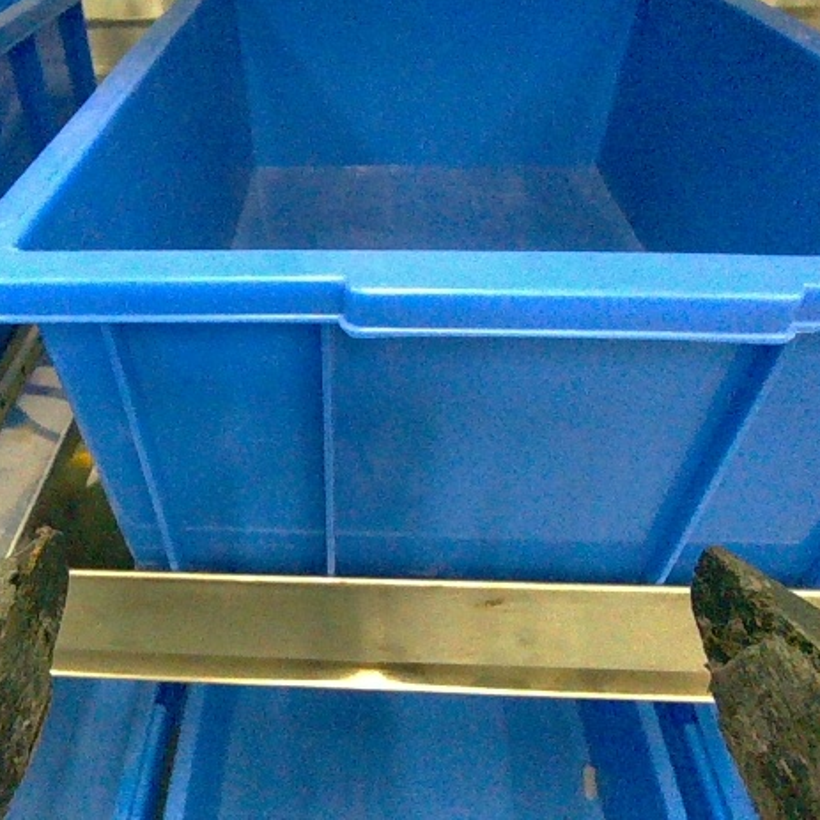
Approach-axis distance from fingertips to the empty box located at (464, 309), please. (Unit: millimeters) A rough figure will do.
=> Around 92 mm to go.
Tell me the sideways distance I'd have to cover to line up with the empty box located at (464, 309). (Unit: millimeters) A rough figure will do.
=> Should be 28 mm to the right.
